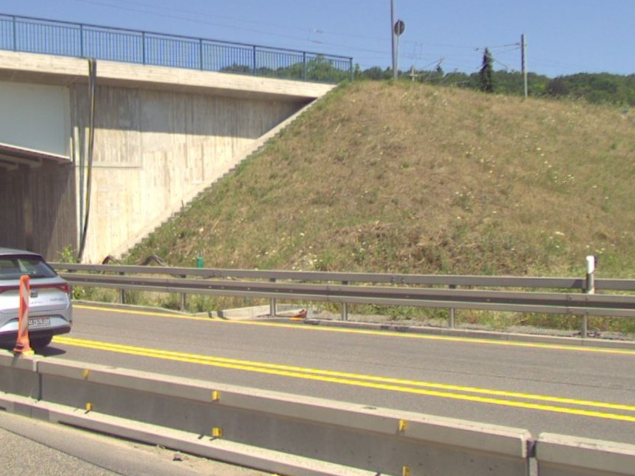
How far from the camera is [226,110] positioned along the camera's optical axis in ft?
100

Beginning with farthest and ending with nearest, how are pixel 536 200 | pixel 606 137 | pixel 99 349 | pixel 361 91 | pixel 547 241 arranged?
1. pixel 606 137
2. pixel 361 91
3. pixel 536 200
4. pixel 547 241
5. pixel 99 349

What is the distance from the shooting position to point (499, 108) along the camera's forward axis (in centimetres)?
3446

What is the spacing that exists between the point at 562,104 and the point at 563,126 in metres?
5.00

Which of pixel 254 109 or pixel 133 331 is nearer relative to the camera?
pixel 133 331

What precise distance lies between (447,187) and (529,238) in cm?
300

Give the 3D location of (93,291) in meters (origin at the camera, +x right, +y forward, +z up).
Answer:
(-2.89, 9.43, -0.68)

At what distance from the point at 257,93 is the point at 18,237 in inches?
445

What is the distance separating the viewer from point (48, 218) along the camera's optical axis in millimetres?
27669

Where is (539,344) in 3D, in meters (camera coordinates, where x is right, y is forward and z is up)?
(3.13, 11.71, -1.49)

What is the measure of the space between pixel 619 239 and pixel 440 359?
1375 cm

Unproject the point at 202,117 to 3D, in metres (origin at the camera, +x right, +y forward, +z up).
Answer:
(-4.61, 29.88, 4.71)

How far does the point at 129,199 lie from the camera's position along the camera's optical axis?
91.3 feet

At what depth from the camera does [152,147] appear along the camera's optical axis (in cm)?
2849

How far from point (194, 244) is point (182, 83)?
721cm

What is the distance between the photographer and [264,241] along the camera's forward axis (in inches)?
901

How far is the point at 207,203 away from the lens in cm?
2641

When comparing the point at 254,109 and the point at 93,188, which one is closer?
the point at 93,188

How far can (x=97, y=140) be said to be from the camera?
27.1 meters

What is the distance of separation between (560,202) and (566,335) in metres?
10.8

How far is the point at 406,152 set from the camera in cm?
2486

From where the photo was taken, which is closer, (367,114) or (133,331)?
(133,331)

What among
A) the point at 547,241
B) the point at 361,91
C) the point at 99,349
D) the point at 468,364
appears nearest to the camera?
the point at 468,364
